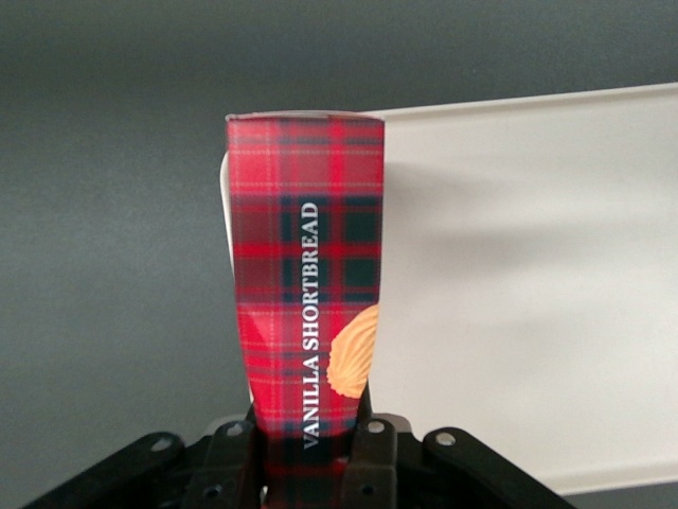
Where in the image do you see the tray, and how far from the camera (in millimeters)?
(530, 297), 274 millimeters

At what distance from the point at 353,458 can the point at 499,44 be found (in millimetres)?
257

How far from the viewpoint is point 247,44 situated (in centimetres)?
24.7

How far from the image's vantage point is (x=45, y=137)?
0.816 feet

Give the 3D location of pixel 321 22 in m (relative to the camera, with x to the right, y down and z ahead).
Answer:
(-0.012, -0.144, 0.248)

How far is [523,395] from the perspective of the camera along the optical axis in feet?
0.929

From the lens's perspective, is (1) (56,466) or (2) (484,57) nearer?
(2) (484,57)

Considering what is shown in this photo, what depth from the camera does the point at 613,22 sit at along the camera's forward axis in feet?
0.836

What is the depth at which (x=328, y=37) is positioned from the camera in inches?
9.79

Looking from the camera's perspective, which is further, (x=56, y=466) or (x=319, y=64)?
(x=56, y=466)

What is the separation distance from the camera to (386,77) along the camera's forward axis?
253 mm

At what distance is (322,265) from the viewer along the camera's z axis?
0.368 ft

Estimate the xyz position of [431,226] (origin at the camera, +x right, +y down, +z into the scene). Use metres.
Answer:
(0.058, -0.022, 0.265)

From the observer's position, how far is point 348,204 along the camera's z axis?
0.357 ft

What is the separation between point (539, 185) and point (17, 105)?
0.326 meters

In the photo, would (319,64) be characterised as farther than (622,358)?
No

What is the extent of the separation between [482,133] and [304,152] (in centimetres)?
19.1

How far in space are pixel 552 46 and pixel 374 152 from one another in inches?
8.69

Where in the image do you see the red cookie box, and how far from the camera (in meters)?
(307, 281), 0.113 meters
